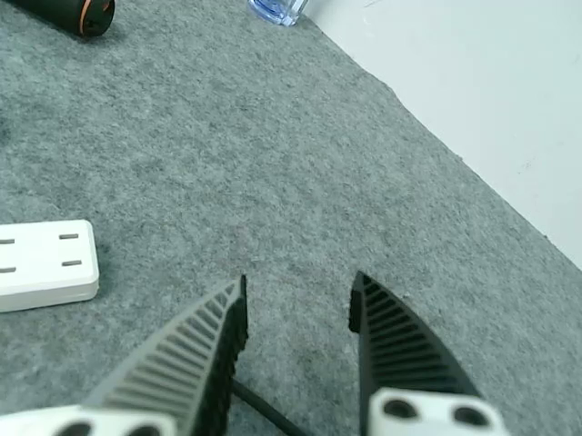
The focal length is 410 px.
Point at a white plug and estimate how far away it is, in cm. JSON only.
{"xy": [49, 268], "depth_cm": 15.8}
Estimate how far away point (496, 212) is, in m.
0.419
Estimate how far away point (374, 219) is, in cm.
31.0
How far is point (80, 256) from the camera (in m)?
0.166
